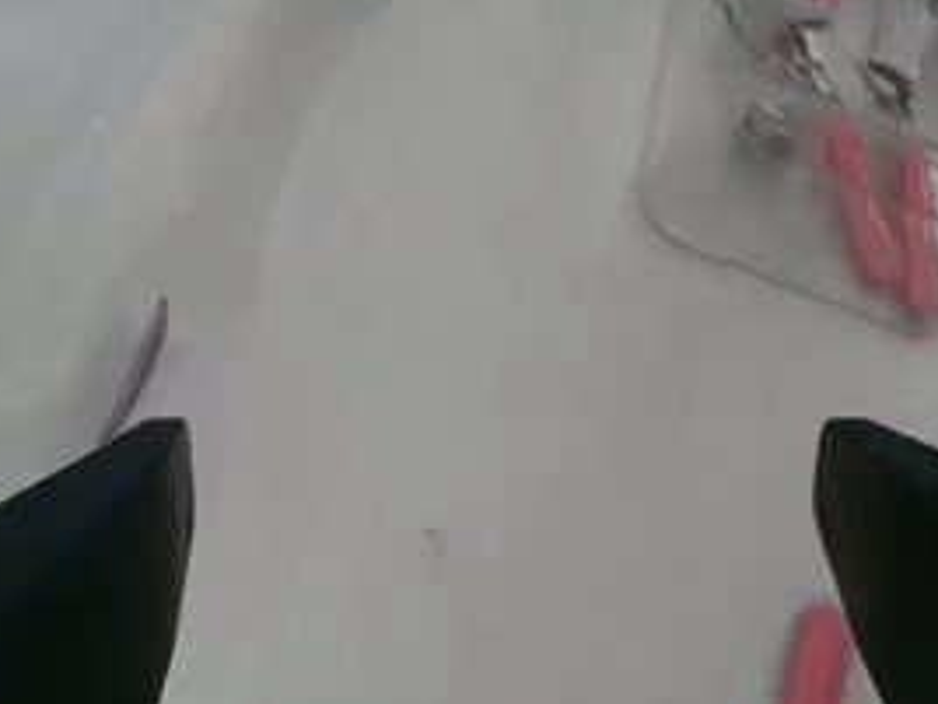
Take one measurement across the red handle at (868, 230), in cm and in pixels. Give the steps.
Real size ≈ 8.3 cm
Endpoints: (832, 123), (888, 289)
Size in pixels = sqrt((888 - 832)^2 + (289 - 123)^2) = 175 px
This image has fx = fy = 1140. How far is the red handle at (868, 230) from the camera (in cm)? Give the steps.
Depth = focal length * real size / size in pixels = 1140 * 8.3 / 175 = 54.1 cm
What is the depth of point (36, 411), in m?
0.373
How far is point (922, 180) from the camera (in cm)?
50.2
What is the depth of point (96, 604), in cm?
8.1
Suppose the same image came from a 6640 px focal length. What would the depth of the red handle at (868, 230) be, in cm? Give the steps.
Depth = focal length * real size / size in pixels = 6640 * 8.3 / 175 = 314.9 cm
